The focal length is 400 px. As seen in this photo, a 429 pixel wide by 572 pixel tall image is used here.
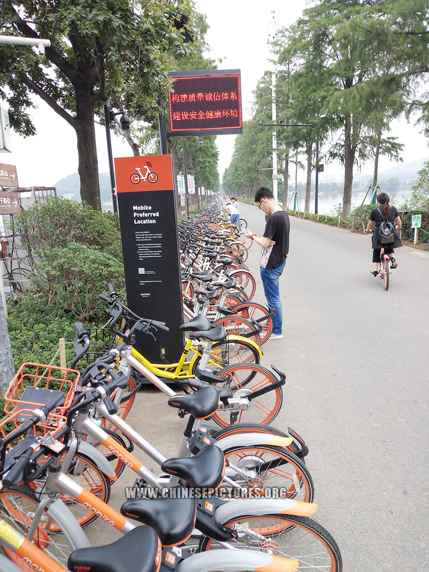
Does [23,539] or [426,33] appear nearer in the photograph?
[23,539]

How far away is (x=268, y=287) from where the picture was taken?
18.2 feet

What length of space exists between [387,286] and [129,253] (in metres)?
5.70

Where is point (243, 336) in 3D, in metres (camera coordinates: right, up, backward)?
(0.31, -0.54, -4.27)

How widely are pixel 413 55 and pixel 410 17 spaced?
1.10 meters

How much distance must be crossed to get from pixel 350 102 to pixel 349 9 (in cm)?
445

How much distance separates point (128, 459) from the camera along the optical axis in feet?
7.13

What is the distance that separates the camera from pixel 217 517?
192cm

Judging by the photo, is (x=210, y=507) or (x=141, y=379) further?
(x=141, y=379)

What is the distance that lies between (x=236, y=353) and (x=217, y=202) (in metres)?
56.7

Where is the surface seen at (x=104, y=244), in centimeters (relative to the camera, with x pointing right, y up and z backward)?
(-179, 68, -654)

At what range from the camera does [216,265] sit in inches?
289

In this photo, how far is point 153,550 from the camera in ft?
4.72

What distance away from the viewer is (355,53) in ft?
48.2

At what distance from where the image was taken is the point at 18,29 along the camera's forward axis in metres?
7.85

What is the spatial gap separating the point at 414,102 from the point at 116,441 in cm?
1515

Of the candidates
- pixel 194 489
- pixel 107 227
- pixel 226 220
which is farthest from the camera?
pixel 226 220

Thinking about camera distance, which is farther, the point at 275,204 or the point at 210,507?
the point at 275,204

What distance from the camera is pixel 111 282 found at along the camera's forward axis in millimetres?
5426

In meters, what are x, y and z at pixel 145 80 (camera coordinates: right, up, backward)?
(-1.28, 3.82, -7.46)

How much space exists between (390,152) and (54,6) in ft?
53.9

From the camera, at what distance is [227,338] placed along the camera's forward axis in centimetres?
391

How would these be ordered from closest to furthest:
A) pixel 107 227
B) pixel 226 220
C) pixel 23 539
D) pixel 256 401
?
pixel 23 539
pixel 256 401
pixel 107 227
pixel 226 220
